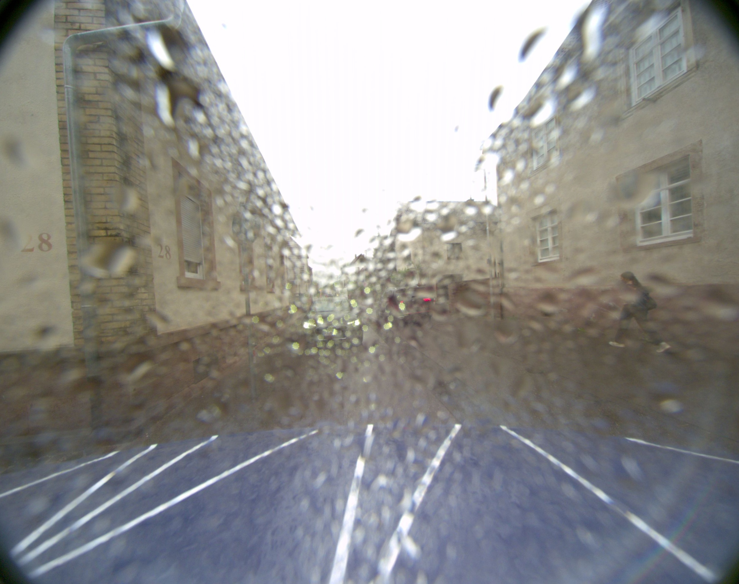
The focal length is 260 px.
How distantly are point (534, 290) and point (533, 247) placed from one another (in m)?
1.40

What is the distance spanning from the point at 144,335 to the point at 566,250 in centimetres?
937

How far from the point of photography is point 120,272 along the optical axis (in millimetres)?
3007

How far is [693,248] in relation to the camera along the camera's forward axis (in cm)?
457

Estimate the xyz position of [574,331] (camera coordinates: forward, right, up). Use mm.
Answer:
(7052, 5522, -985)

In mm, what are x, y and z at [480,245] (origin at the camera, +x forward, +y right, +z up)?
(21446, 9022, 4074)

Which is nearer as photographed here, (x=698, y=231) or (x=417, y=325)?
(x=698, y=231)

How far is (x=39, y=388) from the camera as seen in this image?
2761 mm

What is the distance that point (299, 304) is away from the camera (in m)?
21.6

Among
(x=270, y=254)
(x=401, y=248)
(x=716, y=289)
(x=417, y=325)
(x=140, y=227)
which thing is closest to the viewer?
(x=140, y=227)

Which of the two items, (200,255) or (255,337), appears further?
(255,337)

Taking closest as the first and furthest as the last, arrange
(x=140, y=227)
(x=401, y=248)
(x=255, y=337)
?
(x=140, y=227), (x=255, y=337), (x=401, y=248)

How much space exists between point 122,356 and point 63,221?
1568mm

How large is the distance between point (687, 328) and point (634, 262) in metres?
1.55

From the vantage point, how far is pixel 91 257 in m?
2.84

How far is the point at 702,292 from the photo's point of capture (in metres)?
4.50

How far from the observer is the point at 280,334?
11095 mm

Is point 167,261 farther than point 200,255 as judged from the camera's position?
No

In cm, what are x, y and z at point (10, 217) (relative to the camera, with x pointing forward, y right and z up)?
(276, -383, 83)

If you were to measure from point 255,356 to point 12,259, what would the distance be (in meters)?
5.12

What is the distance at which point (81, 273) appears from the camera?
282 centimetres

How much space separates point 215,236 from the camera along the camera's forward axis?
5.65 m

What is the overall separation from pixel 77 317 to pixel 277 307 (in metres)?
8.61
